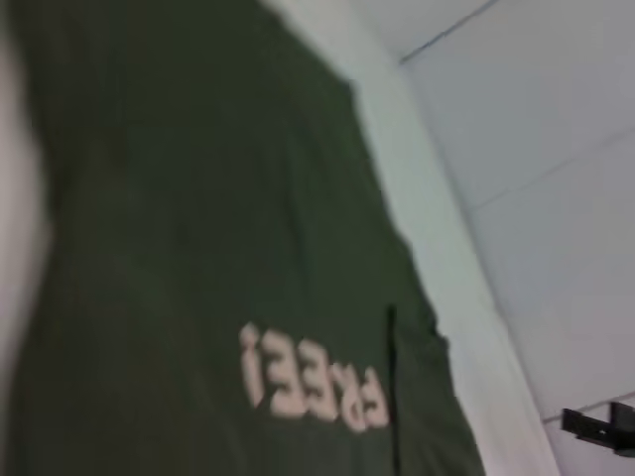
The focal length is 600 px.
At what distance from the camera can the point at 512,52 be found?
110.7cm

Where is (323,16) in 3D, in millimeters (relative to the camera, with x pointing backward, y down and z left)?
(-896, -333, -19)

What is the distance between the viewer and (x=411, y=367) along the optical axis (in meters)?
0.561

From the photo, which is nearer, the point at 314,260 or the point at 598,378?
the point at 314,260

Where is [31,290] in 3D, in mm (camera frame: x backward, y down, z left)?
(-255, 20, 117)

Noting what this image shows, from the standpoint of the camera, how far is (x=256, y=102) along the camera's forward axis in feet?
1.773

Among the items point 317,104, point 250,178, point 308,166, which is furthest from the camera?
point 317,104

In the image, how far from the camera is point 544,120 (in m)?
1.031

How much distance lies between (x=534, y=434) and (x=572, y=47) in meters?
0.647

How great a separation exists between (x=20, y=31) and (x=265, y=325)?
21.9cm

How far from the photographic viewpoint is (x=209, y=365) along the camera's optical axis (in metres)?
0.322

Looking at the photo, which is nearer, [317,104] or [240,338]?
[240,338]

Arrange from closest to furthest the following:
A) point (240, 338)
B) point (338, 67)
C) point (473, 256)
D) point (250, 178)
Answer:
1. point (240, 338)
2. point (250, 178)
3. point (338, 67)
4. point (473, 256)

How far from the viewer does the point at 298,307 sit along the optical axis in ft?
1.429

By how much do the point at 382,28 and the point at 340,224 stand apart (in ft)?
2.315

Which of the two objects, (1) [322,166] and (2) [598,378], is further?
(2) [598,378]

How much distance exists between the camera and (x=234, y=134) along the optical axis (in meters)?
0.476

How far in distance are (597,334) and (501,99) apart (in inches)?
17.69

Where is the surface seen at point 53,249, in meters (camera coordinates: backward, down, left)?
(-0.269, 0.003, 0.114)

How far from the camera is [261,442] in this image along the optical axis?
334mm

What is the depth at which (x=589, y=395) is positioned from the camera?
86.2 cm

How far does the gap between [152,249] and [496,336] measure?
0.688 m

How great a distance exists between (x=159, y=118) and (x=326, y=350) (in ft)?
0.660
